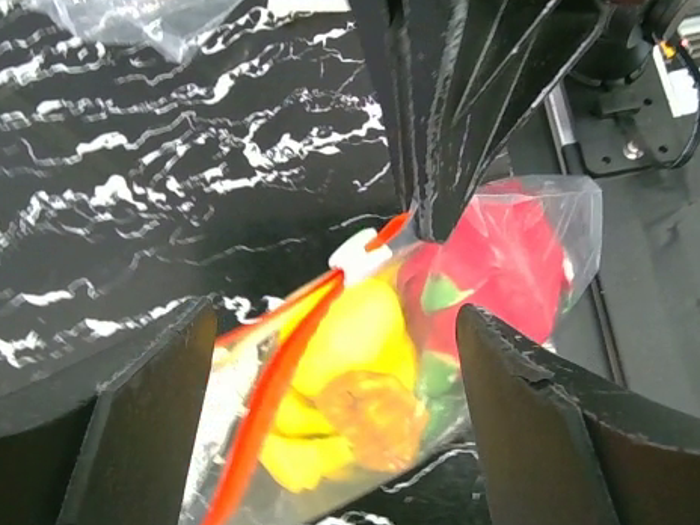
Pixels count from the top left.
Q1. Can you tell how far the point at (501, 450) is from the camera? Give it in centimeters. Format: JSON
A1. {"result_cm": 11.3}

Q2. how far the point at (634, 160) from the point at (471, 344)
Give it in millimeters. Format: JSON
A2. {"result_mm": 356}

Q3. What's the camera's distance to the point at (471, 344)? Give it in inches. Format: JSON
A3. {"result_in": 5.5}

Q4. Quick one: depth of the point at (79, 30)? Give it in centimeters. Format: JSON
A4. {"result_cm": 58.9}

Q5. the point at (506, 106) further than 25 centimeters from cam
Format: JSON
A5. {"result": false}

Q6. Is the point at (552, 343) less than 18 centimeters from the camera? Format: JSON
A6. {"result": false}

